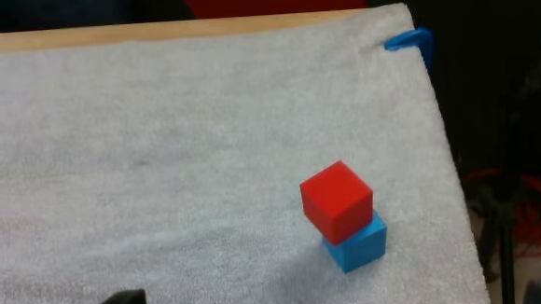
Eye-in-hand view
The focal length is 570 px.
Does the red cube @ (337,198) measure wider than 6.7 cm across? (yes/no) No.
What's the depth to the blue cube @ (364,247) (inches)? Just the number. 16.6
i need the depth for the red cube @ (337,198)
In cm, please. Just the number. 39.0
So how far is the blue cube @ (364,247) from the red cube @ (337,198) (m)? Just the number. 0.052
